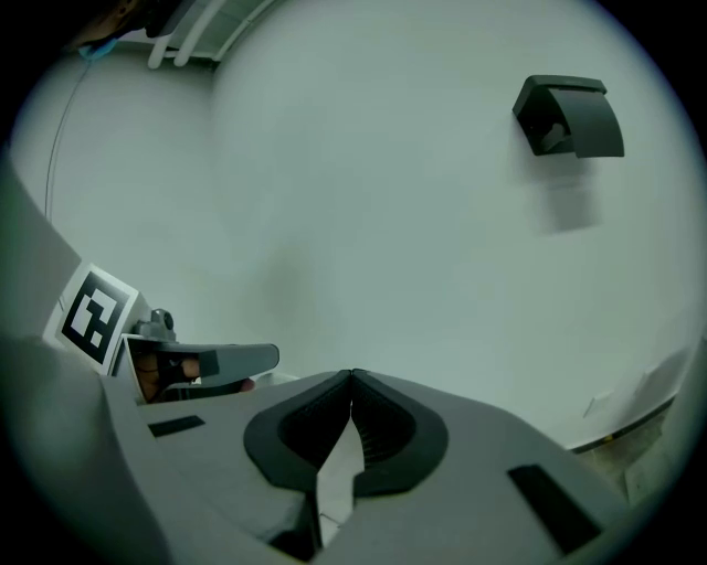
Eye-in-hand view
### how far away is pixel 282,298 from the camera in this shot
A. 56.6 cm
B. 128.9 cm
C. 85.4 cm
A

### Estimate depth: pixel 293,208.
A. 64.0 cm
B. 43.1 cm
B

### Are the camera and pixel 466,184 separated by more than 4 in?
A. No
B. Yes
B

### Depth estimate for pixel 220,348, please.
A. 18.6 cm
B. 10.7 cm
B

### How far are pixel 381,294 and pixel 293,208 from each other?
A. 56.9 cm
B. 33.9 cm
B

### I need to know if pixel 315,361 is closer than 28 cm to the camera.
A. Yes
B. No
B

